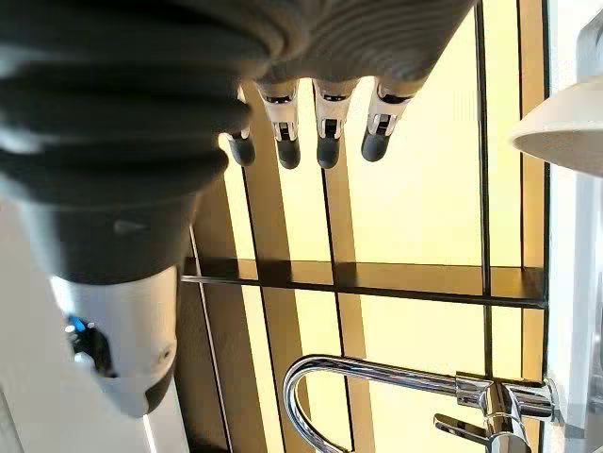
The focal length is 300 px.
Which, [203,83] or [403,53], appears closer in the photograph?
[203,83]

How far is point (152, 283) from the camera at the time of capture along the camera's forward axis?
66 mm

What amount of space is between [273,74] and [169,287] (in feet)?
0.235

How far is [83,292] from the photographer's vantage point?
61mm

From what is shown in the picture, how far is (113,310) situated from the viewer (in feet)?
0.213

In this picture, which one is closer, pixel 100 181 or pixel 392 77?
pixel 100 181

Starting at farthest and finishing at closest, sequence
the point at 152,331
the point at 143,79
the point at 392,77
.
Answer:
the point at 392,77 > the point at 152,331 > the point at 143,79

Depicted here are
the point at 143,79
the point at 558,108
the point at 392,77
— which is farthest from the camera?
the point at 558,108

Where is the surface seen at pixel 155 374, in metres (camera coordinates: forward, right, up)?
(0.080, -0.035, -0.036)

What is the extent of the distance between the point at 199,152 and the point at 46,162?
2.4cm

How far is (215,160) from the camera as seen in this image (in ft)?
0.197

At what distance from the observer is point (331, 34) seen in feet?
0.237

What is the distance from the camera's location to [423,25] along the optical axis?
2.78 inches

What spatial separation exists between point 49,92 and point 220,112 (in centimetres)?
2.5

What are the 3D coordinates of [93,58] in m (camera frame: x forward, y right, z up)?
(0.042, -0.027, 0.025)

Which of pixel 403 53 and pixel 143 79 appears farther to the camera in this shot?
pixel 403 53

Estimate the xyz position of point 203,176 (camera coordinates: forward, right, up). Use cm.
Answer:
(6.0, -1.7, 1.3)

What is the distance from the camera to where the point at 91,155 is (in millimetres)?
47

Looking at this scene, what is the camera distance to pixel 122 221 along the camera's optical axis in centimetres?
5.4

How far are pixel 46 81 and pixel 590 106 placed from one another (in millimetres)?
180

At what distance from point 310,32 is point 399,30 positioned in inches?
0.88

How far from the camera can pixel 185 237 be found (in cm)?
6.7
